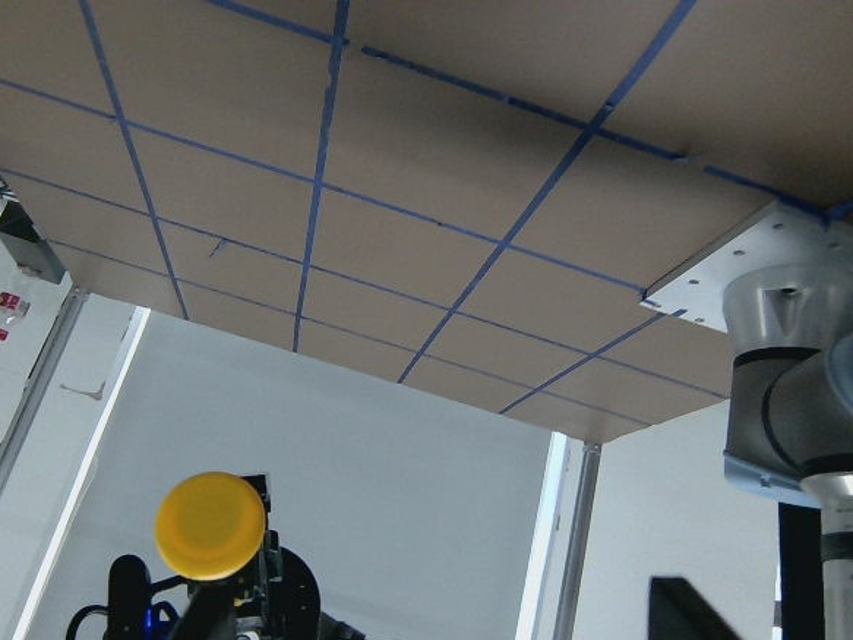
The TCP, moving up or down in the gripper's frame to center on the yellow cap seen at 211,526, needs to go 2.2 cm down.
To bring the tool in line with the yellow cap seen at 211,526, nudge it left.
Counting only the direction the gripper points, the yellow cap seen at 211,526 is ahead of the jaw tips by 11.1 cm.
